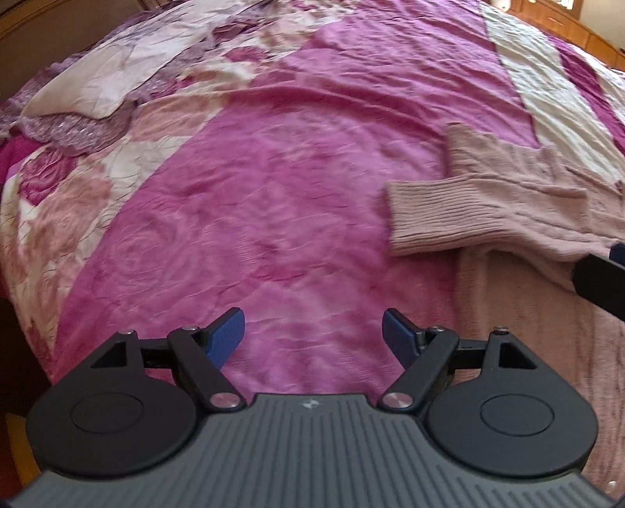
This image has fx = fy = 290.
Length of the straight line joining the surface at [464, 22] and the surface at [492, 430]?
1044 mm
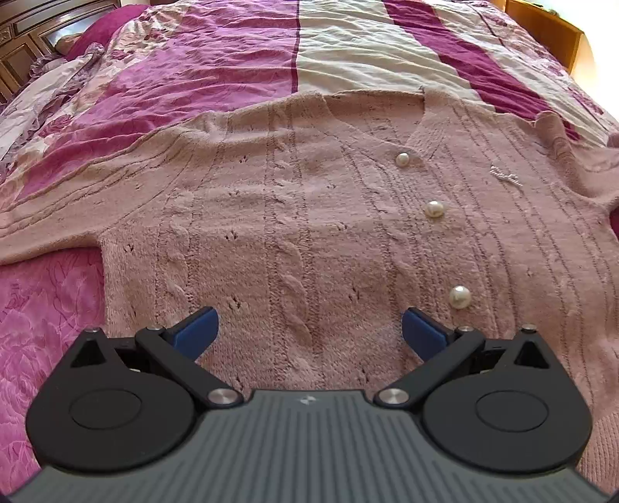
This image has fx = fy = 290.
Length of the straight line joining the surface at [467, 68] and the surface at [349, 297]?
532 mm
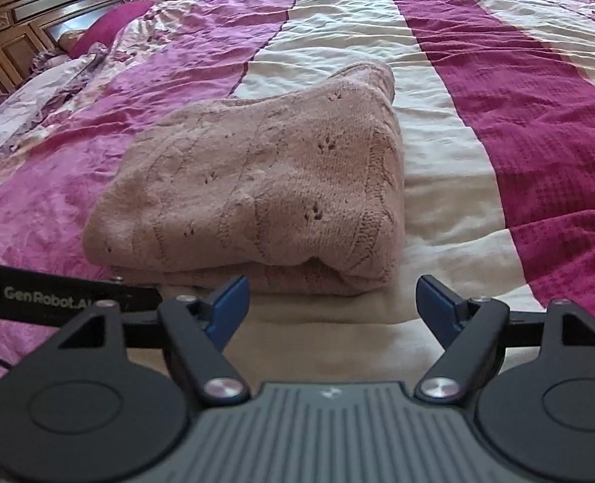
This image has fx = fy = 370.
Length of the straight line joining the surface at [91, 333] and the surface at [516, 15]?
786 mm
